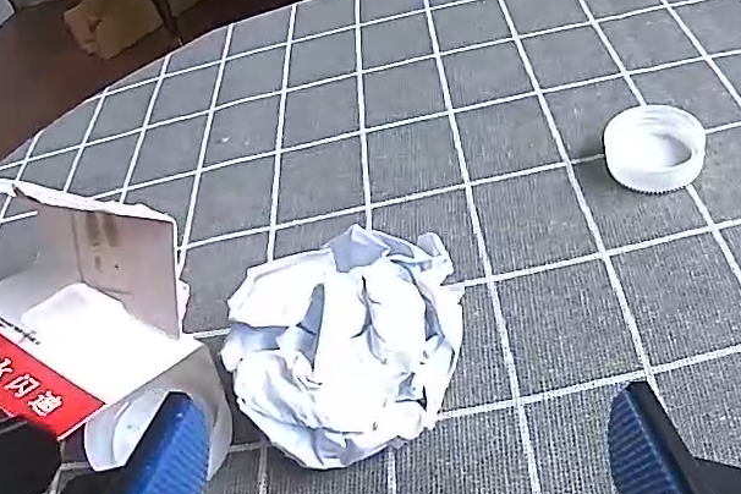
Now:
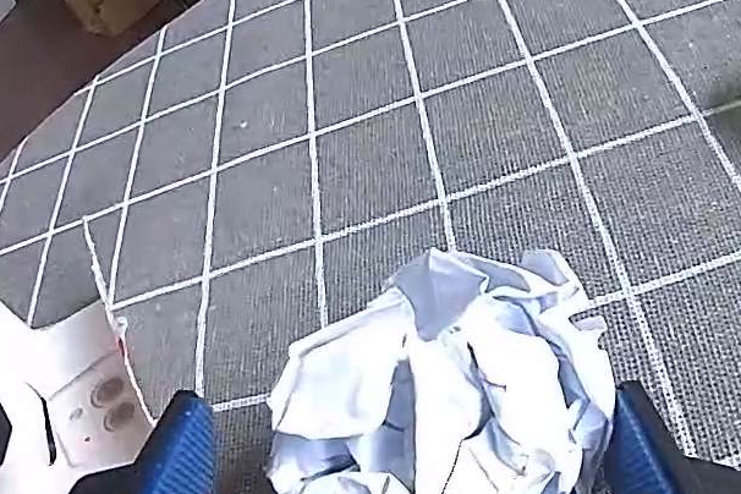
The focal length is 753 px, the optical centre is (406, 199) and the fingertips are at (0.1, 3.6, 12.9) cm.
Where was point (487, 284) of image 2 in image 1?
[387, 252]
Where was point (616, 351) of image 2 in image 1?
[472, 316]
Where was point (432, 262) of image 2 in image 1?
[353, 235]
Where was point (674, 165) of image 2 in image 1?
[541, 196]
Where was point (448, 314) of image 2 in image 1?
[357, 267]
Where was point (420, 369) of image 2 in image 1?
[330, 290]
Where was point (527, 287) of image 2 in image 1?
[413, 256]
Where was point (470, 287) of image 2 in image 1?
[376, 254]
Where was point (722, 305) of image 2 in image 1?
[555, 292]
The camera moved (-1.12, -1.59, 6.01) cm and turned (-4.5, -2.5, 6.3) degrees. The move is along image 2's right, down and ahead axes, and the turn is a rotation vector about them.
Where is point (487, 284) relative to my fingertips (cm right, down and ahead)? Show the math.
In image 1: (387, 252)
Lens distortion: small
Without the rotation = (387, 252) rotated by (4.5, 2.5, -6.3) degrees = (422, 193)
Shift in y = 193 - 284 = -91 px
Pixels from centre = 193 - 199 = -6 px
Depth = (focal length * move down - pixels from centre * move ahead) / shift = (753 * (-1.59) - (-6) * 6.01) / (-91) = (-1197.27 - (-36.06)) / (-91) = -1161.21 / (-91) = 12.8 cm
Right of the camera = (x - centre x) * depth / focal length = (487 - 406) * 12.8 / 753 = 1.4 cm
Down from the camera = (y - centre y) * depth / focal length = (284 - 199) * 12.8 / 753 = 1.4 cm
Offset = (right, down, depth) - fingertips = (1.4, 1.4, 12.8) - (0.1, 3.6, 12.9) = (1.3, -2.2, -0.1) cm
Is that point where the fingertips would close? no
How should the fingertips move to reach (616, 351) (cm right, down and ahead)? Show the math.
In image 1: (472, 316)
Lens distortion: small
Without the rotation = (472, 316) rotated by (4.5, 2.5, -6.3) degrees = (514, 247)
Shift in y = 247 - 351 = -104 px
Pixels from centre = 247 - 199 = 48 px
Depth = (focal length * move down - pixels from centre * move ahead) / shift = (753 * (-1.59) - 48 * 6.01) / (-104) = (-1197.27 - 288.48) / (-104) = -1485.75 / (-104) = 14.3 cm
Right of the camera ~ 4.2 cm
Down from the camera ~ 3.0 cm
Offset = (right, down, depth) - fingertips = (4.2, 3.0, 14.3) - (0.1, 3.6, 12.9) = (4.1, -0.6, 1.4) cm
Is that point where the fingertips would close? maybe
